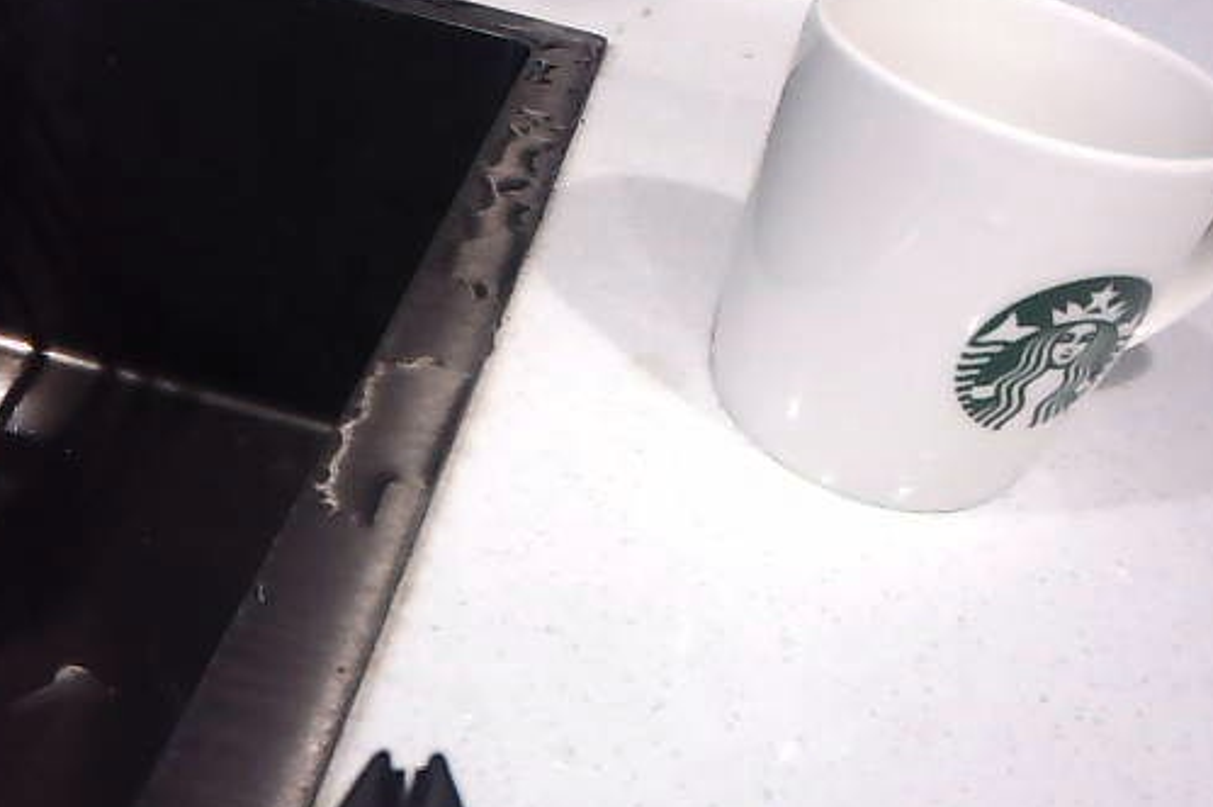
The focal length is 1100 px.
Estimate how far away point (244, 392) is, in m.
0.51
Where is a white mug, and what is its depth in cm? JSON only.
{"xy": [1005, 188], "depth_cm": 19.1}
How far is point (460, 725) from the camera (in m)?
0.19
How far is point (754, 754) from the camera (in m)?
0.19
